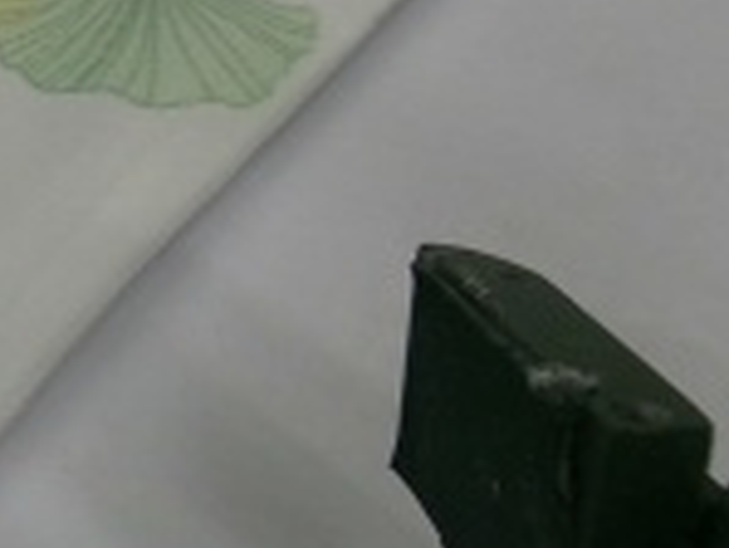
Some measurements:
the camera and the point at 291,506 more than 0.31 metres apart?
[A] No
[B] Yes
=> A
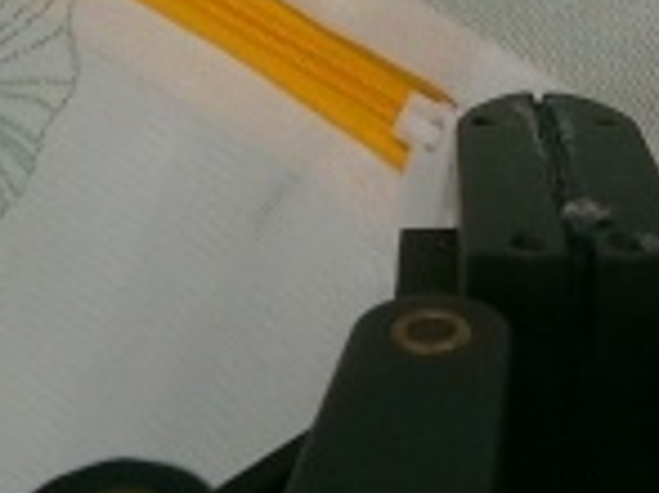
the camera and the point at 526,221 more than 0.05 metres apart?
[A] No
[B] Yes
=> B
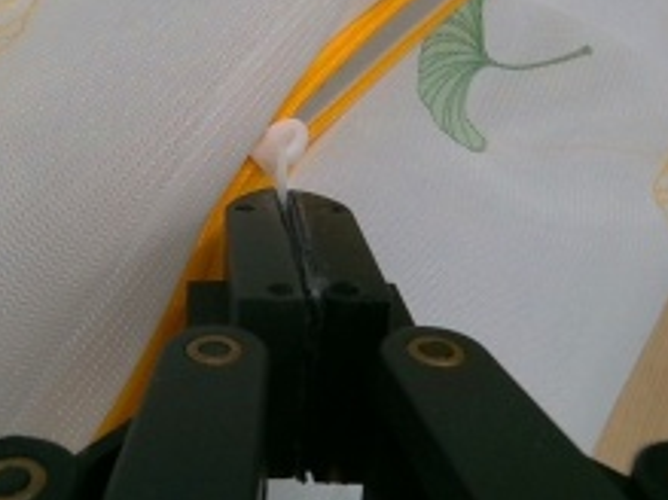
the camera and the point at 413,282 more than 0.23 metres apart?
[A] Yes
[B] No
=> B
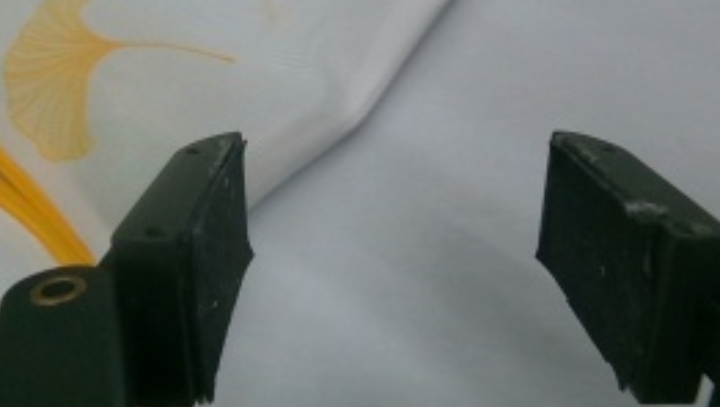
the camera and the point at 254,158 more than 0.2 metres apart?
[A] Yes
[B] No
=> B
